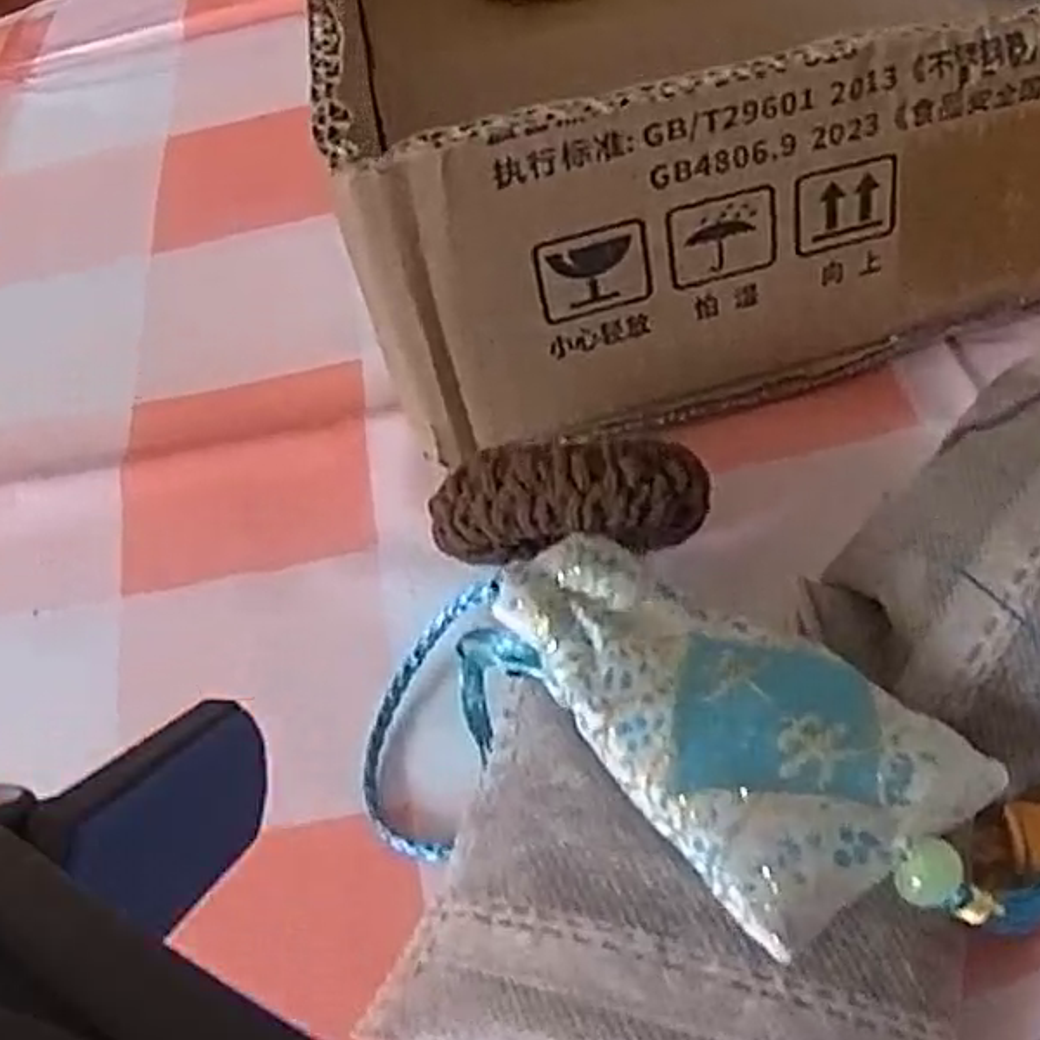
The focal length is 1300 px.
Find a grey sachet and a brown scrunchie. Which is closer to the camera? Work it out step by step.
Grey sachet: at (631, 962), depth ≈ 16.9 cm
Brown scrunchie: at (571, 498), depth ≈ 21.0 cm
Depths: 16.9 < 21.0
Answer: grey sachet
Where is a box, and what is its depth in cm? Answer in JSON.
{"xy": [874, 182], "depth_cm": 23.4}
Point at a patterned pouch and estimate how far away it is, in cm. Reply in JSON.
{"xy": [770, 754], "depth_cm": 17.2}
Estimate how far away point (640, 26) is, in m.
0.34
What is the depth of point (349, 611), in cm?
23.7
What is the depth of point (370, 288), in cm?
22.2
